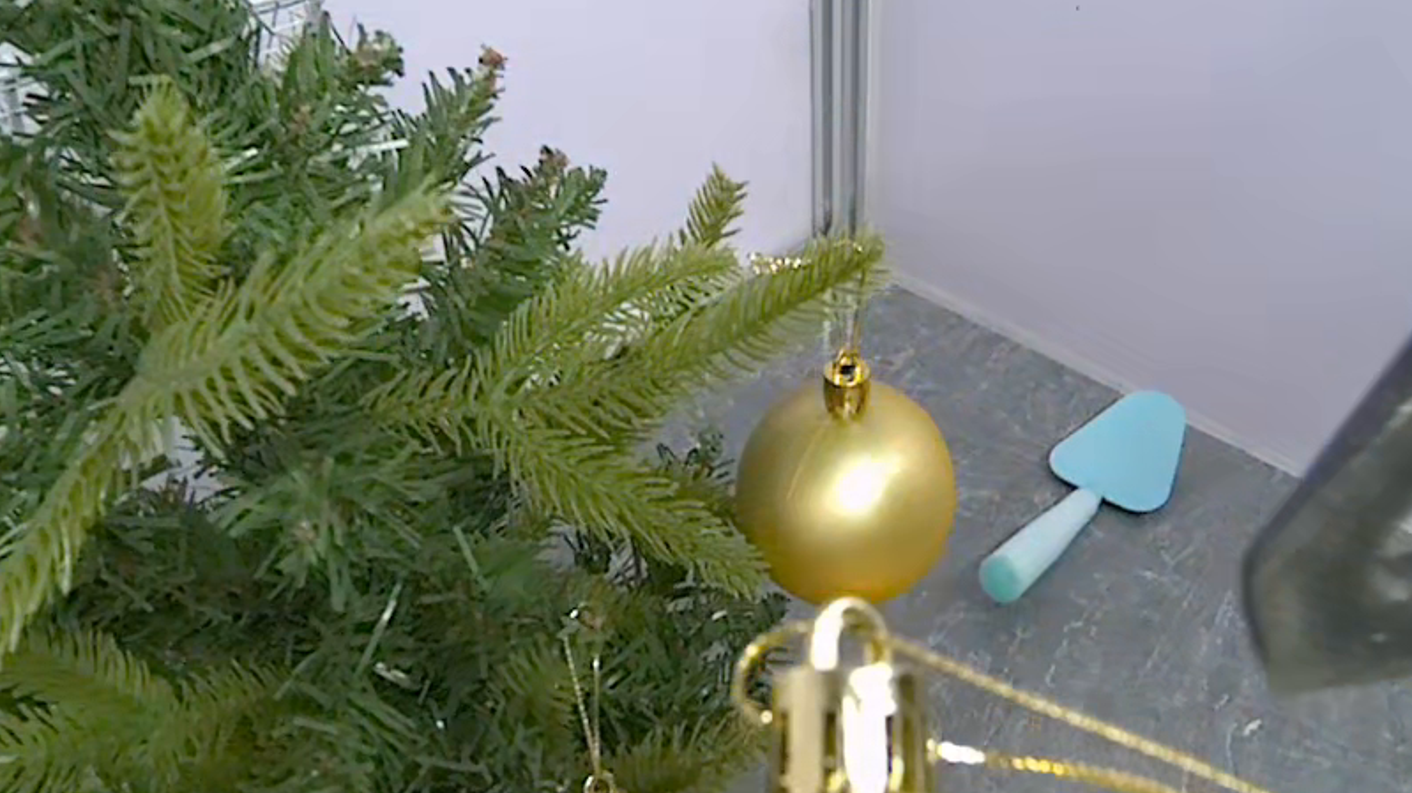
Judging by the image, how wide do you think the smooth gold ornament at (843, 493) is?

0.053 metres

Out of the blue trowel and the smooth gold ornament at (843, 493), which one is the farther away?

The blue trowel

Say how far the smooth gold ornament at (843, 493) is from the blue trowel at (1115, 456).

0.457 metres

